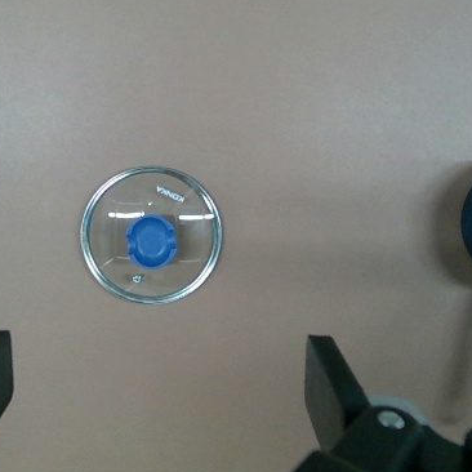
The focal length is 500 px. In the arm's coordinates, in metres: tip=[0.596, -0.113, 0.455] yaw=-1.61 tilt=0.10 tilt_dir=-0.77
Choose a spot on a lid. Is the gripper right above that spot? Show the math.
Lid: pixel (151, 227)
Going straight down, the gripper lands at: (158, 225)
Offset right in the image ≈ -0.008 m
Offset up in the image ≈ -0.001 m
Image right, in the arm's axes = (cos(yaw), sin(yaw)) = (cos(-1.61), sin(-1.61)) = (-0.039, -0.999)
Image up, in the arm's axes = (-sin(yaw), cos(yaw)) = (0.999, -0.039)
Move = offset right × image right + offset up × image up = -0.008 × (-0.039, -0.999) + (-0.001) × (0.999, -0.039) = (-0.001, 0.008) m
New position = tip + move = (0.596, -0.113) + (-0.001, 0.008) = (0.595, -0.105) m
Length of the move = √((-0.001)² + 0.008²) = 0.008 m
Lined up (within 0.02 m)? 0.008 < 0.02, so yes
